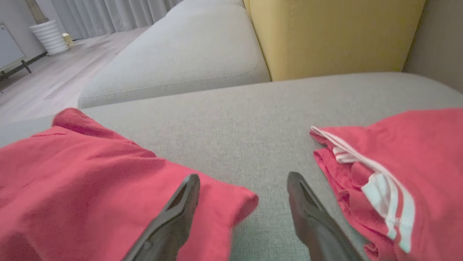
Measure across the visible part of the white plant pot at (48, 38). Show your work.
Physical size ~ 26.5 cm
Opposite edges: (41, 42), (60, 33)
Size in pixels = sqrt((60 - 41)**2 + (42 - 33)**2) = 21 px
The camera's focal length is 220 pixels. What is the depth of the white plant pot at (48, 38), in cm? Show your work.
Distance from the camera = focal length * physical size / size in pixels = 220 * 26.5 / 21 = 277.6 cm
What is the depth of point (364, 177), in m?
0.180
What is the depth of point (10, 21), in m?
2.349
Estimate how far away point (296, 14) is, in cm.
43.6
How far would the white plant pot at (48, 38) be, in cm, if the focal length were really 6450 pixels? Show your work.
Distance from the camera = focal length * physical size / size in pixels = 6450 * 26.5 / 21 = 8139.3 cm
